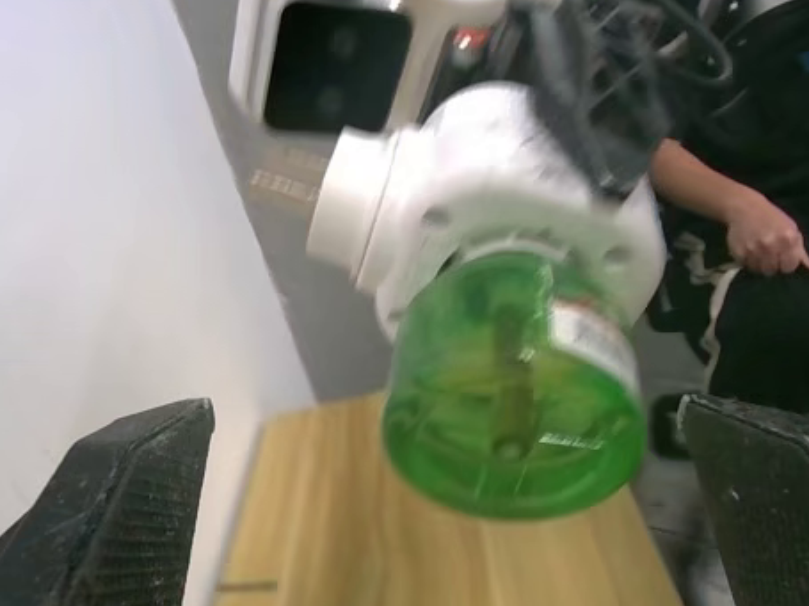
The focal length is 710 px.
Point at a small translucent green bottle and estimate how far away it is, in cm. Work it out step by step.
Position in the image: (511, 413)
Edge pixels: (513, 253), (513, 518)
Span in the image = 518 − 253 = 265 px
Real span ≈ 5.4 cm
Depth = focal length × real span / span in the image = 710 × 5.4 / 265 = 14.5 cm
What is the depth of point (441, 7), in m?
0.201
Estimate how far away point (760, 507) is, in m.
0.083
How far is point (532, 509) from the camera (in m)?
0.143
